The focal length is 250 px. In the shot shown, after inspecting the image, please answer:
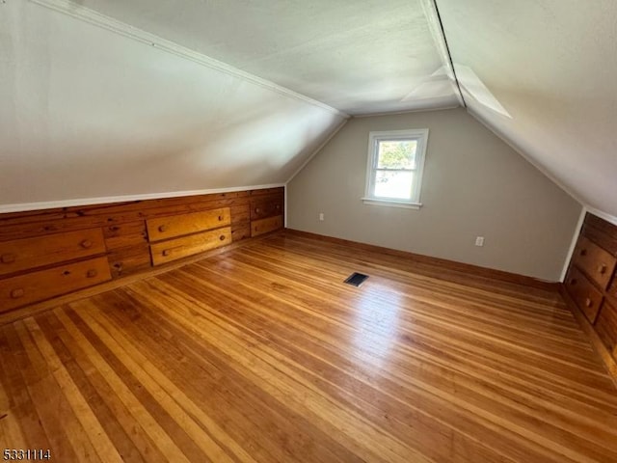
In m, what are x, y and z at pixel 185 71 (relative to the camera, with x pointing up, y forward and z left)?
(1.05, 1.65, 0.81)

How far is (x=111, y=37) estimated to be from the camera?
129 cm

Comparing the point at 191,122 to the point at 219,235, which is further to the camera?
the point at 219,235

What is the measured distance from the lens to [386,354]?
1.81 metres

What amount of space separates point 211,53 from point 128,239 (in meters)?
2.15

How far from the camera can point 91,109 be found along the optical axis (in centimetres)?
158

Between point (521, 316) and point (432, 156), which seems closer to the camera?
point (521, 316)

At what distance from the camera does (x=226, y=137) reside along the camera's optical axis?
253cm

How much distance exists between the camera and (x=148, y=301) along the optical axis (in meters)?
2.42

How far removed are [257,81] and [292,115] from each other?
77 cm

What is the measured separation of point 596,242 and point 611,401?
1369mm

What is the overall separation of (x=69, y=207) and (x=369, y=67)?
9.32 feet

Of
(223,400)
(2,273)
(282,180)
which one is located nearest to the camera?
(223,400)

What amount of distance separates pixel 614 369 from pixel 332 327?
1.86m

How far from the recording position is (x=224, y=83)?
1887mm

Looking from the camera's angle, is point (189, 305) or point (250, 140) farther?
point (250, 140)

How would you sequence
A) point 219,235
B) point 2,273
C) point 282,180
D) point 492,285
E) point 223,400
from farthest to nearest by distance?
point 282,180 → point 219,235 → point 492,285 → point 2,273 → point 223,400

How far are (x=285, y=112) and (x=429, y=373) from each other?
8.63 ft

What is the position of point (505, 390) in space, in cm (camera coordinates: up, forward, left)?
(-98, 154, -121)

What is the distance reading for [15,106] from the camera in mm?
1356

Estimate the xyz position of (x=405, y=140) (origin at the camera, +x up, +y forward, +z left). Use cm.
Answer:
(122, 336, -130)

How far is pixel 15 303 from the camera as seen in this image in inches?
82.6

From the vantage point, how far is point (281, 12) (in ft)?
3.92
